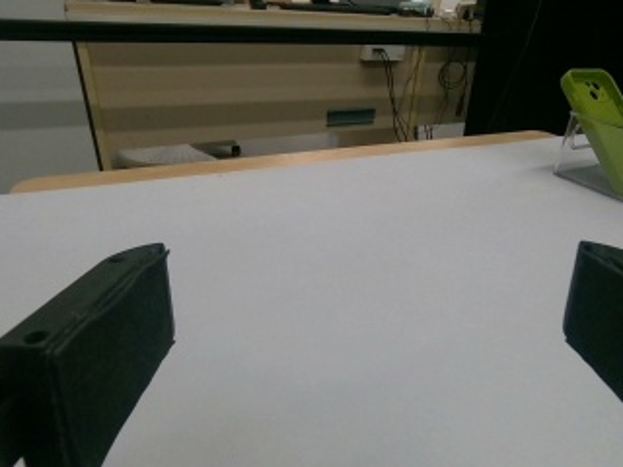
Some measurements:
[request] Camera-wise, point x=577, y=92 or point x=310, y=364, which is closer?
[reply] point x=310, y=364
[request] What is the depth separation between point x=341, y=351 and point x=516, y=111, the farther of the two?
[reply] roughly 49.5 inches
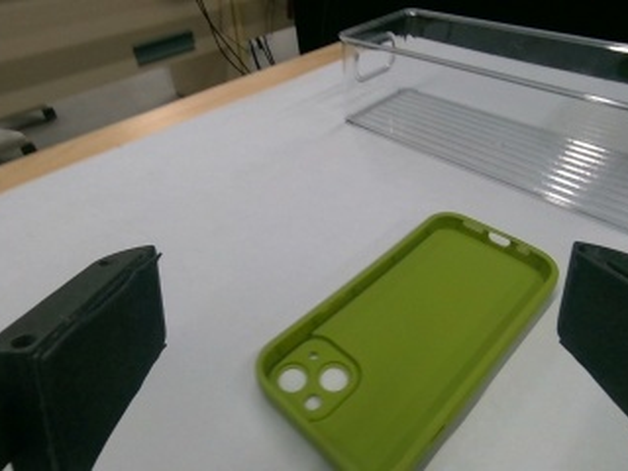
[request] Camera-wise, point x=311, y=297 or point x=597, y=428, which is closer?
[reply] point x=597, y=428
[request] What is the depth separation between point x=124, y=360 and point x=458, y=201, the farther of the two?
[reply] roughly 8.1 inches
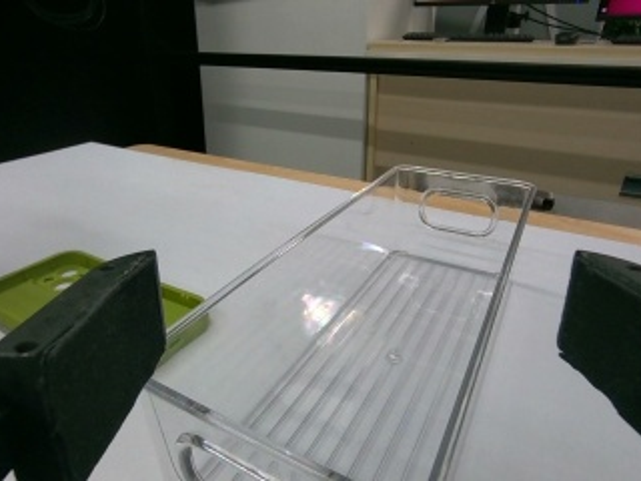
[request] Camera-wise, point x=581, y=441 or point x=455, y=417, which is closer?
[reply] point x=455, y=417
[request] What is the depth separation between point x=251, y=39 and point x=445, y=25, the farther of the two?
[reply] roughly 16.7 inches
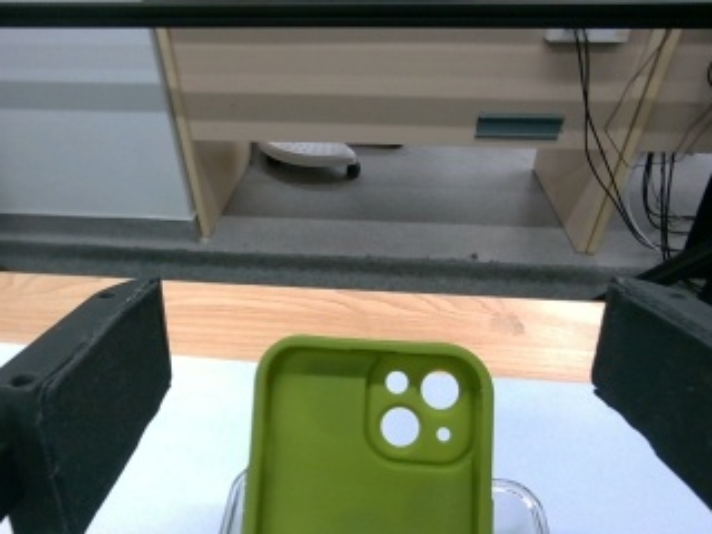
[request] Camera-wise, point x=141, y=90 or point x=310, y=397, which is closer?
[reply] point x=310, y=397
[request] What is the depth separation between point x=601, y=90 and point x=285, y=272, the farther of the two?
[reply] roughly 9.6 inches
